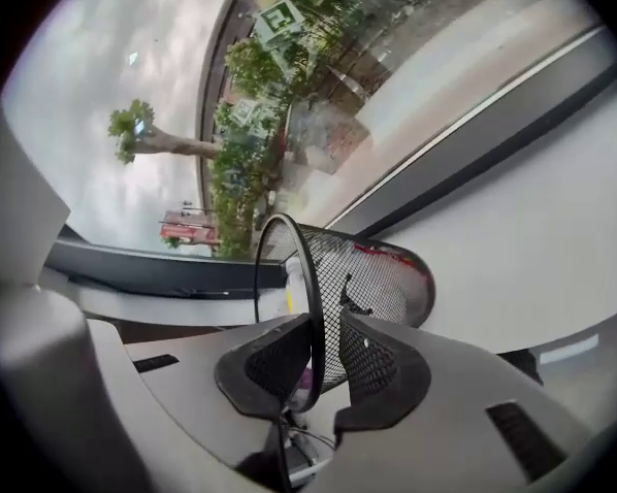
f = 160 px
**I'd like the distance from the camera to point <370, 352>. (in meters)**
~0.069 meters

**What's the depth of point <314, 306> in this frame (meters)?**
~0.103 meters

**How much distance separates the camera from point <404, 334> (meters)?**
~0.068 meters

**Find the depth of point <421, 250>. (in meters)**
~0.226 meters

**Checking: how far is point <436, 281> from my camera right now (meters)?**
~0.200 meters

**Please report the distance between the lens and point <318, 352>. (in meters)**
~0.098 meters

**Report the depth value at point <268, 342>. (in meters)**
~0.072 meters

